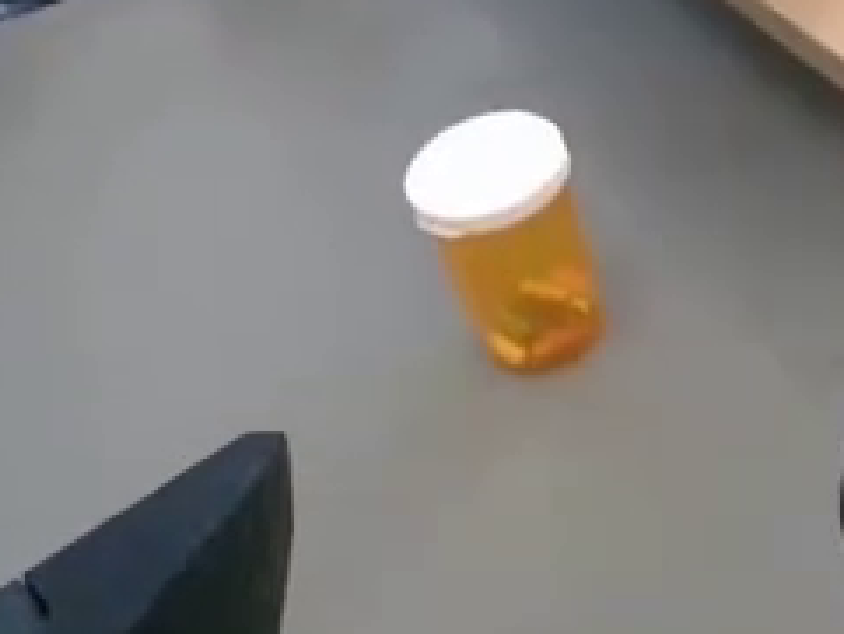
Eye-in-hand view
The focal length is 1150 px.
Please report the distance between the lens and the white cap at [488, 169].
About 12.2 in

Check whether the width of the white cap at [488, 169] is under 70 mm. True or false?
True

